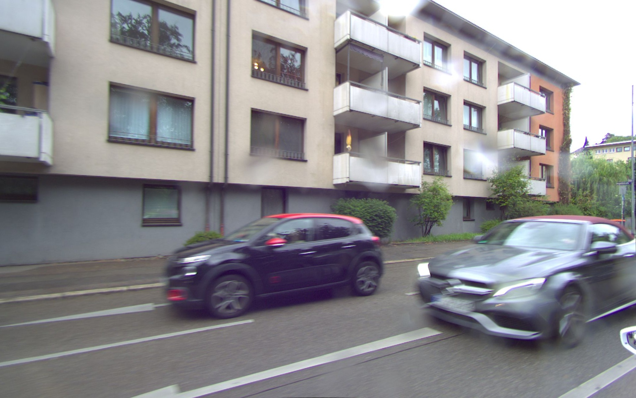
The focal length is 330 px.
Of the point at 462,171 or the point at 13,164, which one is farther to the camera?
the point at 462,171

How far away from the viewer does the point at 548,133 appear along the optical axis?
25.6 meters

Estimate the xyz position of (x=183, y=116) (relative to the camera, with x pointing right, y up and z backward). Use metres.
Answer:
(-4.55, 2.72, -10.84)

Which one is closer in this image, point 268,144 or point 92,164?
point 92,164

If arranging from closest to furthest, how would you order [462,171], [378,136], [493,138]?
[378,136] < [462,171] < [493,138]

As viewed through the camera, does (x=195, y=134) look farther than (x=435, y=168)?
No

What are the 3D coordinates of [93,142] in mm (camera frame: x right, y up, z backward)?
(-6318, 1577, -9090)

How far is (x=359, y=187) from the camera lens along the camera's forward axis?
14521 mm

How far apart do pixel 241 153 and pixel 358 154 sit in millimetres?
6172

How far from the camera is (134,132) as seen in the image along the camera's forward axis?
999 cm

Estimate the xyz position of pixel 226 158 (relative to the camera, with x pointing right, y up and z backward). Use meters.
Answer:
(-3.22, 1.43, -11.21)

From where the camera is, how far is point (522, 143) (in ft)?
68.7

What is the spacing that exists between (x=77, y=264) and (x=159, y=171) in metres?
3.24

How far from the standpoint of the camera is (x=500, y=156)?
76.1ft

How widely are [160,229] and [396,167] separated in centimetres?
966

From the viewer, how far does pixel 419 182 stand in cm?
1558

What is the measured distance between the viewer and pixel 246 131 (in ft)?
38.2

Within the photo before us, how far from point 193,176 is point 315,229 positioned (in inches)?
248

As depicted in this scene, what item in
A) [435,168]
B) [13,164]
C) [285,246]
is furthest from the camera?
[435,168]

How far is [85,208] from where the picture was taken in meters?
9.34

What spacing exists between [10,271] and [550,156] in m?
31.1

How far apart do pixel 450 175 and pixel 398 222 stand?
453 centimetres

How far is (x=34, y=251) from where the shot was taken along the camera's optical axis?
8683 millimetres
